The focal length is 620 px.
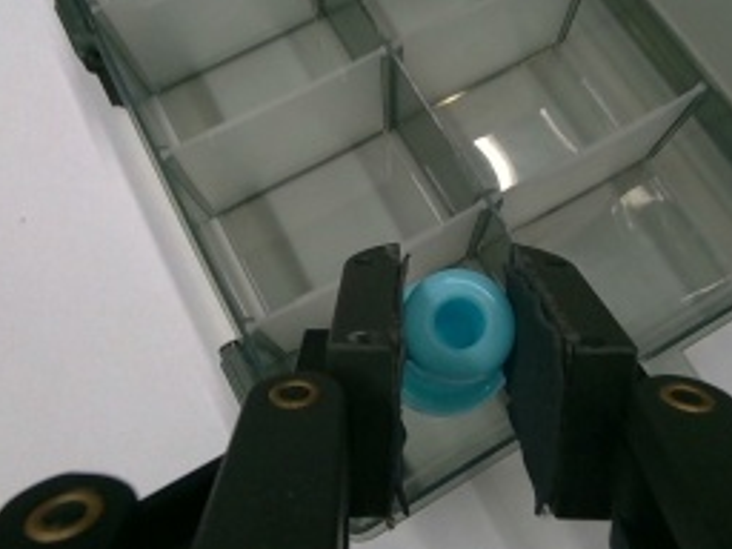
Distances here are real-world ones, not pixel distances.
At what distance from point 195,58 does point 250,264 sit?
6.8cm

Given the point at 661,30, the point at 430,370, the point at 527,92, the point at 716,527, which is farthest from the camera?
the point at 527,92

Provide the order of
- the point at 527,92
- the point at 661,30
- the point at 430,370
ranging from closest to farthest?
the point at 430,370
the point at 661,30
the point at 527,92

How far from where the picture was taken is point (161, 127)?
0.199 m

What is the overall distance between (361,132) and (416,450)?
93 millimetres

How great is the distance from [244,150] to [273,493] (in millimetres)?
123

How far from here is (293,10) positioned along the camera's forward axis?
7.74 inches

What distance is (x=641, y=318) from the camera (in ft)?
0.578

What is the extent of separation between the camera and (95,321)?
186 mm

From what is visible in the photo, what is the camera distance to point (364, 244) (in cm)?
18.6

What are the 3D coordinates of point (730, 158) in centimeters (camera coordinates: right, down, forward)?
(9.8, -3.1, 16.1)

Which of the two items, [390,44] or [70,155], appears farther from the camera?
[70,155]

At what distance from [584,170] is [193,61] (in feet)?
0.406

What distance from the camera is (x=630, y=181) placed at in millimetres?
186

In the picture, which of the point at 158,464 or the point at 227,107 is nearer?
the point at 158,464

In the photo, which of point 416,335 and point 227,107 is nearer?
point 416,335

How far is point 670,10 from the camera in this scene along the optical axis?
19.7 centimetres

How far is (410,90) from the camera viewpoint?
0.159 meters

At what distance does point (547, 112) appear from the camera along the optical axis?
193mm

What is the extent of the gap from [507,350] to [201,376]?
0.371 feet

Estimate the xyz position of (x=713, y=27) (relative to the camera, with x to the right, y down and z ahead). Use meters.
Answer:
(0.114, -0.081, 0.195)

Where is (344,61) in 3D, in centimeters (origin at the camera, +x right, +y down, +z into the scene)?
(-0.7, -7.0, 20.0)
